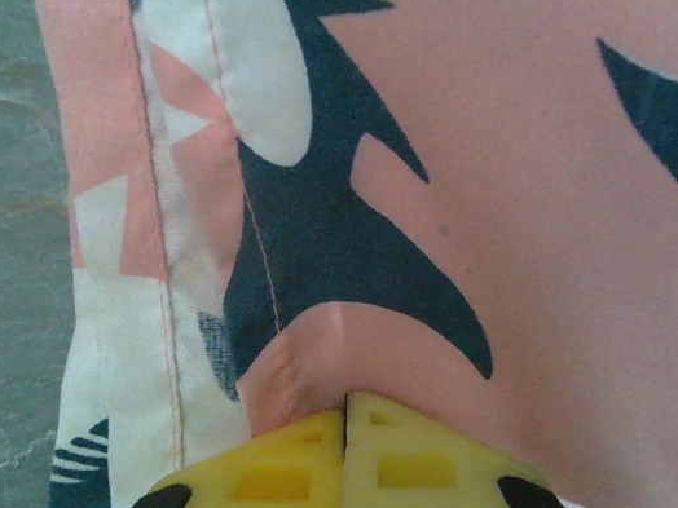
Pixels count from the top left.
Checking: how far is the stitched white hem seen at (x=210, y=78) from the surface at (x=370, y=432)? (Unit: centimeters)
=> 5.9cm.
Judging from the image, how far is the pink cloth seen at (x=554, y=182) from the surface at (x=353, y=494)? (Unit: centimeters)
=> 5.6cm.
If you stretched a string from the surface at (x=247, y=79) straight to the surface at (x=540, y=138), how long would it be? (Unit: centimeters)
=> 4.7cm.
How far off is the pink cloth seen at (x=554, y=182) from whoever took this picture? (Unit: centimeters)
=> 8.1cm.
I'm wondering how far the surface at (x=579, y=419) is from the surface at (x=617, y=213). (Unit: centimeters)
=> 3.8cm.
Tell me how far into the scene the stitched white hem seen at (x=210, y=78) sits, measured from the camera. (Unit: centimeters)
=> 7.6cm.
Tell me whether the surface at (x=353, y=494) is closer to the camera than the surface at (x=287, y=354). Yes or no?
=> Yes.
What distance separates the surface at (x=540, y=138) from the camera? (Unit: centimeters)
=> 7.9cm.
